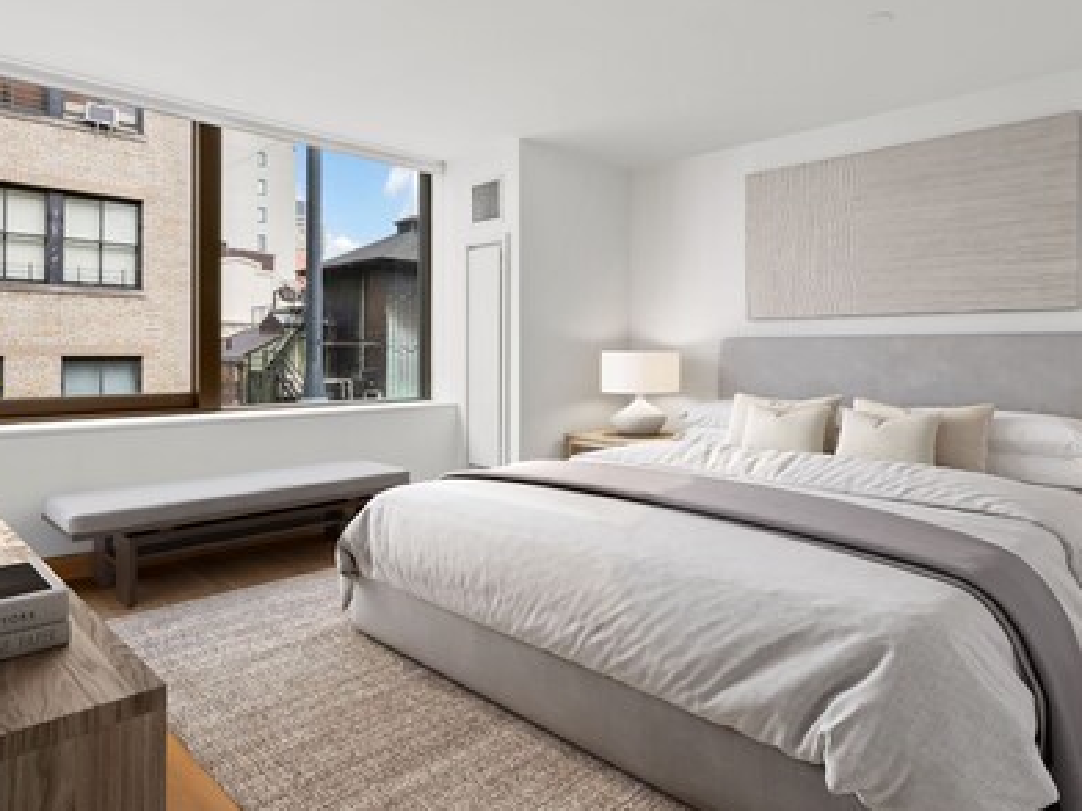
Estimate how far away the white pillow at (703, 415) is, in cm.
418.0
